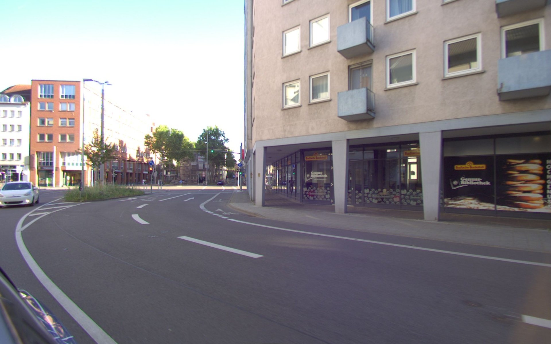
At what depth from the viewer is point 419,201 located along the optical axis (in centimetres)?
1399

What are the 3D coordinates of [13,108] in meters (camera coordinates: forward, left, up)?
(60.28, 54.26, 12.80)

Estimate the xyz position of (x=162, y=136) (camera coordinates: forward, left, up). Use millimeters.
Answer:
(75972, 28791, 8983)

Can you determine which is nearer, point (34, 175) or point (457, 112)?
point (457, 112)

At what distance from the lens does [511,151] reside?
11.8 metres

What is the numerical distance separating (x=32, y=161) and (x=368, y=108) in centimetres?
7287

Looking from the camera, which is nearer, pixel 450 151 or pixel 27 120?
pixel 450 151

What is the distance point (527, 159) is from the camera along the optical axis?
11.5 meters

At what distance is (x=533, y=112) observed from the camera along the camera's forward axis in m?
9.17

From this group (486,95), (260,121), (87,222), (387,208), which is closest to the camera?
(486,95)

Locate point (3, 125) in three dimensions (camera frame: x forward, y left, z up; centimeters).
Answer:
(5993, 5594, 932)

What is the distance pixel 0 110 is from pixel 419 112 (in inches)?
3143

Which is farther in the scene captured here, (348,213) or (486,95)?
(348,213)

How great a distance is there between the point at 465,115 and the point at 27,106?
3066 inches

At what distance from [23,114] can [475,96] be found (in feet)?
257

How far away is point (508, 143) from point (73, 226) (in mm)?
16844

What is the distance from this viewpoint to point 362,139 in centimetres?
1403

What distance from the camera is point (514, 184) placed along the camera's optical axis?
38.4ft

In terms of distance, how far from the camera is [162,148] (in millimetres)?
75314

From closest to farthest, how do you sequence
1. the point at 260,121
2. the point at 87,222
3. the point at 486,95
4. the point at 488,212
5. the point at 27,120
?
the point at 486,95
the point at 87,222
the point at 488,212
the point at 260,121
the point at 27,120

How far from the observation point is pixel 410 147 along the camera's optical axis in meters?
16.5

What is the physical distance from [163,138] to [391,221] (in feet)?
240

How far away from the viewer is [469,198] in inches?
499
